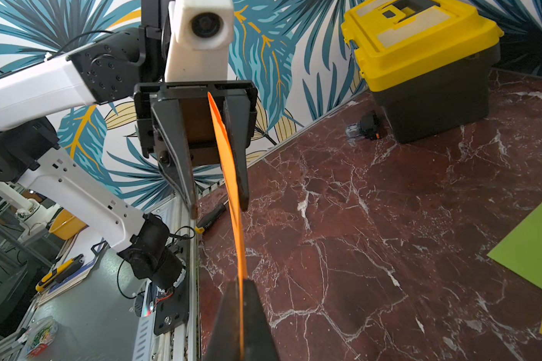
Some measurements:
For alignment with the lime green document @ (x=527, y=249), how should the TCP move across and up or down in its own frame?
0.329 metres to the right, 0.143 metres down.
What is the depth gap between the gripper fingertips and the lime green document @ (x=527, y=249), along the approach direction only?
0.155 metres.
